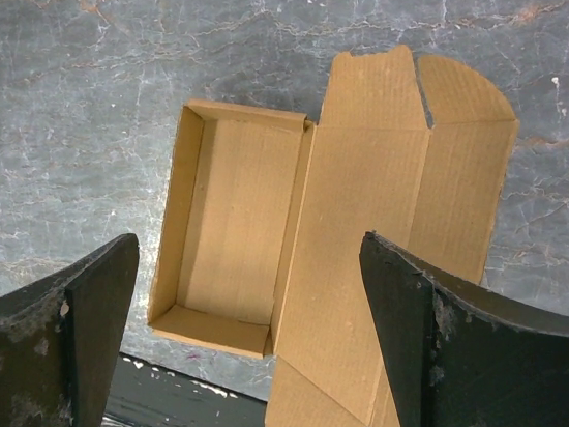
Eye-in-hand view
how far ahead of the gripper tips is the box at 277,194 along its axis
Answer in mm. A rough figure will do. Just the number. 138
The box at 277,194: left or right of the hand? right
